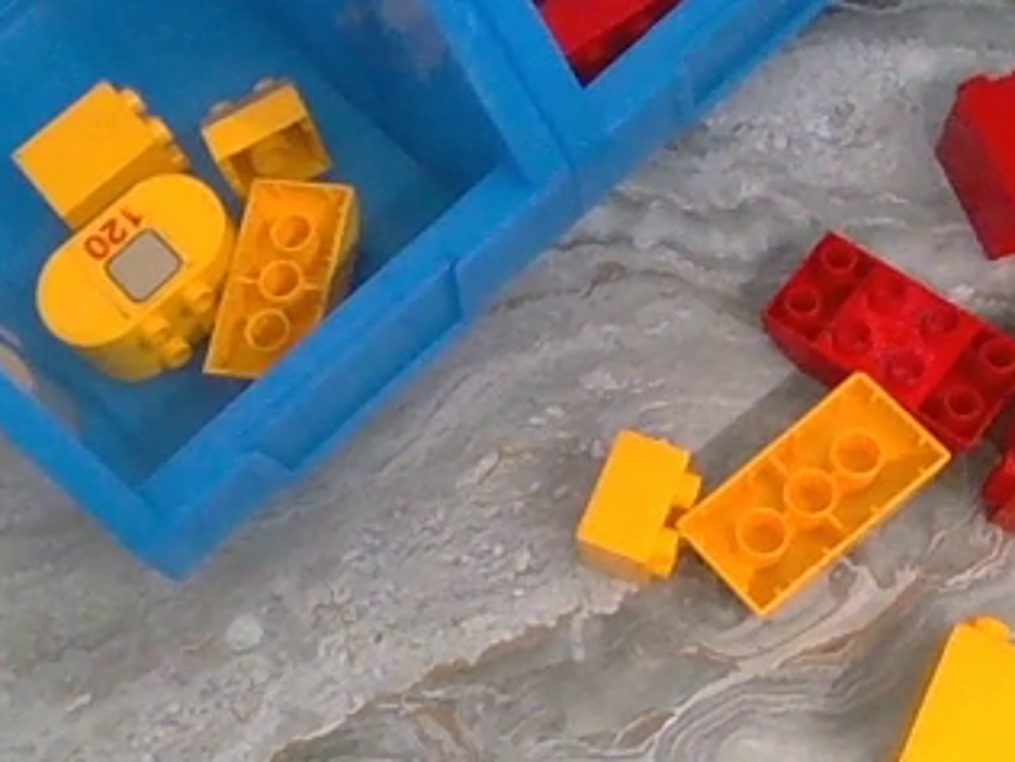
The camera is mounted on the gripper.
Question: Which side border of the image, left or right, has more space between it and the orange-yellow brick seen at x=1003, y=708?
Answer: left

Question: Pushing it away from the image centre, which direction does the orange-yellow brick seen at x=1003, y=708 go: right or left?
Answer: right

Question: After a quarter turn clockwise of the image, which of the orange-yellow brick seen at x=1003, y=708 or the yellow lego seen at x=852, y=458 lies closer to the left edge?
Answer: the orange-yellow brick

